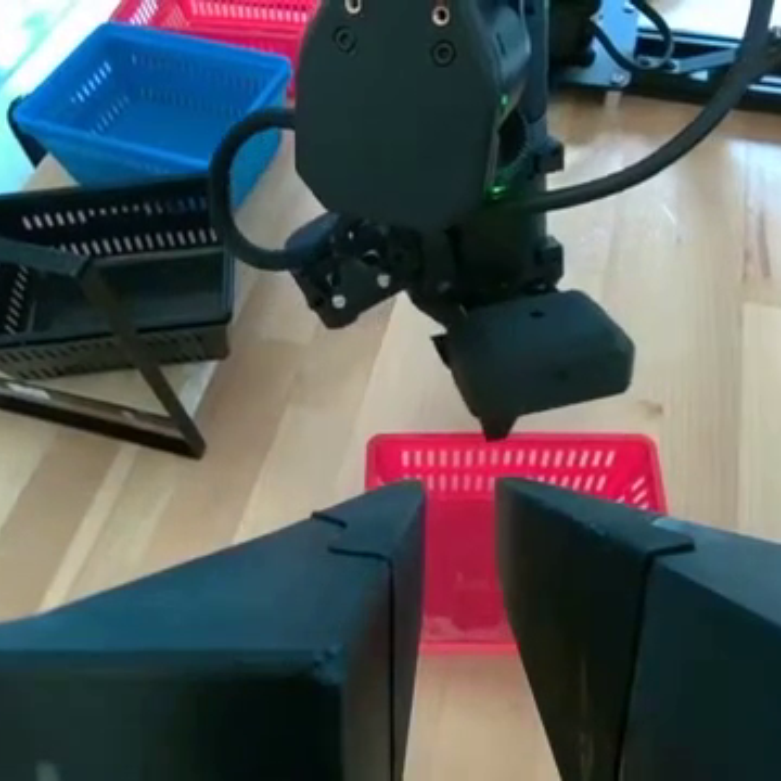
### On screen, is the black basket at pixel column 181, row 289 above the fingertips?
Yes

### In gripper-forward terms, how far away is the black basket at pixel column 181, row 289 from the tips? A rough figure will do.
14 inches

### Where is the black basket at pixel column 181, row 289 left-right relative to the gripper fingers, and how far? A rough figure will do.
Left 6 inches

